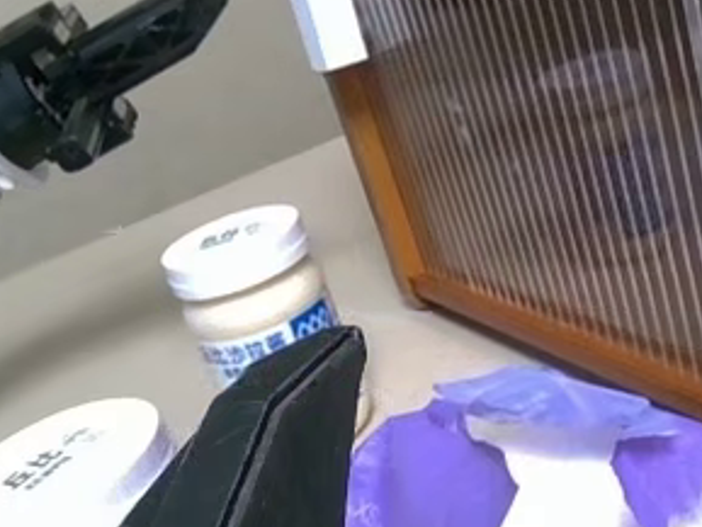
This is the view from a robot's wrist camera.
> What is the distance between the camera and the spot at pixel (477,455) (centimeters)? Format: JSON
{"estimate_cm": 21}
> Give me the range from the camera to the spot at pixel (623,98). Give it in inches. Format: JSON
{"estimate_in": 11}
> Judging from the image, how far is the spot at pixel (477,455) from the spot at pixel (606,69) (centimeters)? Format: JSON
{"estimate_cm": 13}
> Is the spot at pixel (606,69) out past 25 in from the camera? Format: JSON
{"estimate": false}
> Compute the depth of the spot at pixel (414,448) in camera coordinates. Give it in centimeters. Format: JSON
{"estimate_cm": 23}
